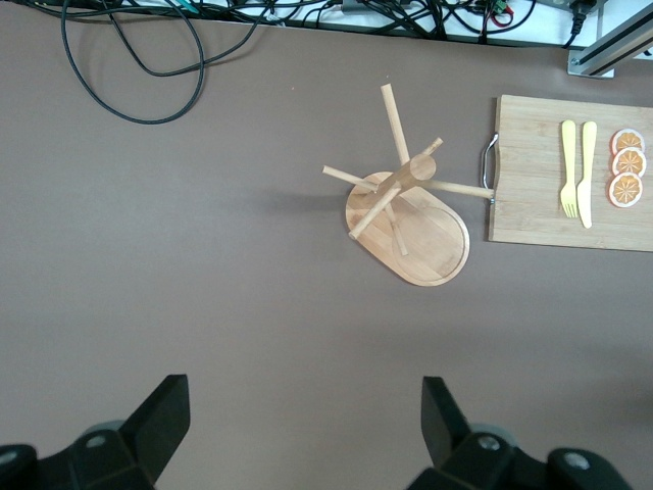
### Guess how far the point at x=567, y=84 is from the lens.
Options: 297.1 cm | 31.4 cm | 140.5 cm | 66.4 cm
66.4 cm

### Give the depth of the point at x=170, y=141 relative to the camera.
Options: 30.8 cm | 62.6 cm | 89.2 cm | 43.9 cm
62.6 cm

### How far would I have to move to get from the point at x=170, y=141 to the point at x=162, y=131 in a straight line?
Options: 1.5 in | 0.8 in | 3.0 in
0.8 in

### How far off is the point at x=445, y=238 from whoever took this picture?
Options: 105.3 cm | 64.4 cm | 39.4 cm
64.4 cm

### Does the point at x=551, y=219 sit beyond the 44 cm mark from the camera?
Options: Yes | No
Yes

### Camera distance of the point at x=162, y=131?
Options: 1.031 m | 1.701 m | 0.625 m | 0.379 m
0.625 m

